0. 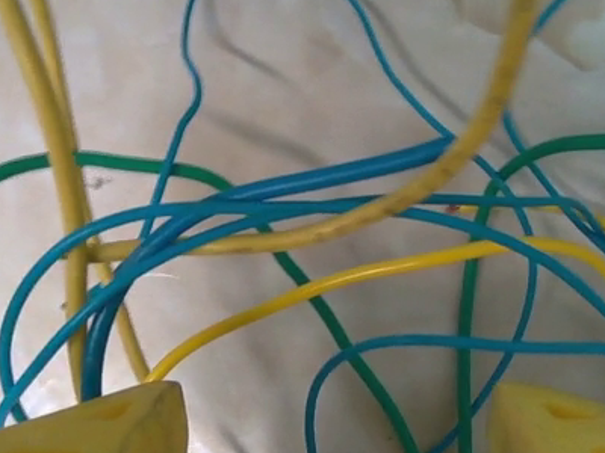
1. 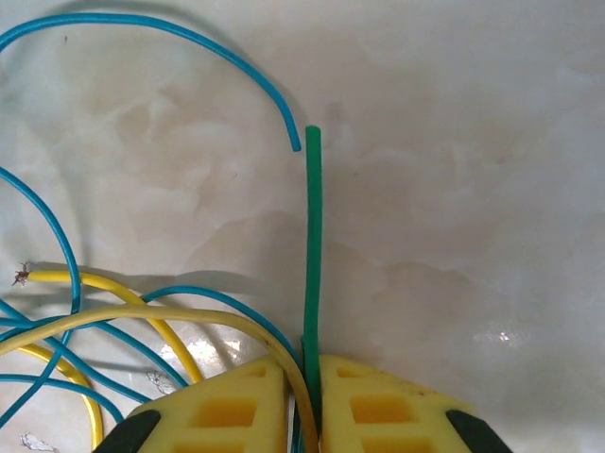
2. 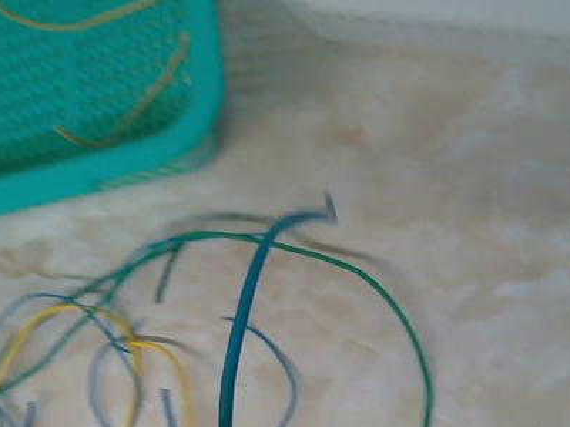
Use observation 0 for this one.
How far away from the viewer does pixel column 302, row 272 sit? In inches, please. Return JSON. {"answer_in": 6.0}
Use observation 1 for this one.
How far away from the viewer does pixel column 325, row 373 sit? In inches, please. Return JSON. {"answer_in": 3.1}
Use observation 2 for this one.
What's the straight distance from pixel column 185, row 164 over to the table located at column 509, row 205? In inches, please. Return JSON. {"answer_in": 6.7}
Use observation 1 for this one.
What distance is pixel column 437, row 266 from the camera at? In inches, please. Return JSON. {"answer_in": 3.2}
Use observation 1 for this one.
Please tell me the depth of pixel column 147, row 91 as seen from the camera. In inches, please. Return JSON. {"answer_in": 3.3}
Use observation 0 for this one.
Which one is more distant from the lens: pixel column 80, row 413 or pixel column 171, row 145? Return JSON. {"answer": "pixel column 171, row 145"}
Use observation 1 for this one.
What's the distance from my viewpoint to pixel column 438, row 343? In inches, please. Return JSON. {"answer_in": 3.4}
